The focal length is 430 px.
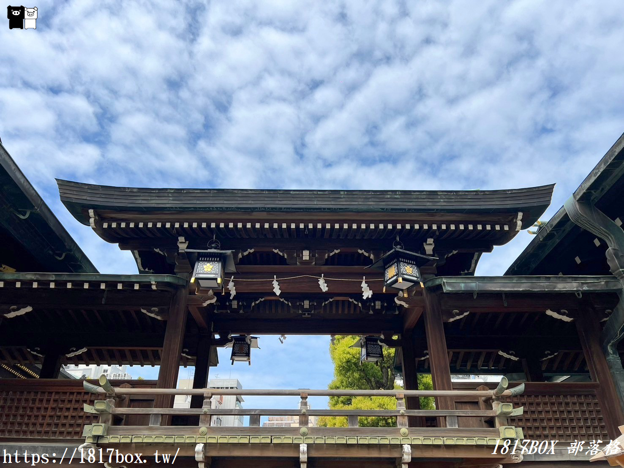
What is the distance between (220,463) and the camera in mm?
8414

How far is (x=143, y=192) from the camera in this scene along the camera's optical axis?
414 inches

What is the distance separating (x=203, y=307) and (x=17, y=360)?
24.7 ft

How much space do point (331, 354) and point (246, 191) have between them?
17704 millimetres

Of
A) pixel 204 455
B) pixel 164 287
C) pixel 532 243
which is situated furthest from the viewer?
pixel 532 243

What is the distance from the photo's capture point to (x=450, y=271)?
12570 mm

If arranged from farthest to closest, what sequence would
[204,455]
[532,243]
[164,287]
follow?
1. [532,243]
2. [164,287]
3. [204,455]

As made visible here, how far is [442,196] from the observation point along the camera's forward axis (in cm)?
1059

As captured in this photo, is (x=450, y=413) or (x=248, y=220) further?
(x=248, y=220)

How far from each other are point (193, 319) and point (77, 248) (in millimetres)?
4908

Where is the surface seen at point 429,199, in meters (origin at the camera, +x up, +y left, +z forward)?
(0.84, -2.87, 10.55)

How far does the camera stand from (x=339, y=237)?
1117 cm

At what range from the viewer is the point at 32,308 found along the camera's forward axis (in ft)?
33.9

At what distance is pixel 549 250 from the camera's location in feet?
38.6

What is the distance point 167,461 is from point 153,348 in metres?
4.70

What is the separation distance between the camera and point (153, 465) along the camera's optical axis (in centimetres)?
825

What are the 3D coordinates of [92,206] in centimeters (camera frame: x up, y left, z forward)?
(65, 526, 1029)

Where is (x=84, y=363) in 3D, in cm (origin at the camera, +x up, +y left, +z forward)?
(-421, 739, 1397)

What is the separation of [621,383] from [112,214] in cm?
1225

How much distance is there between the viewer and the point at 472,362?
14.1 m

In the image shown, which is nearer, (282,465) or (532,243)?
(282,465)

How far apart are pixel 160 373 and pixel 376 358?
6365 mm

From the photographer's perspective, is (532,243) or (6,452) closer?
(6,452)
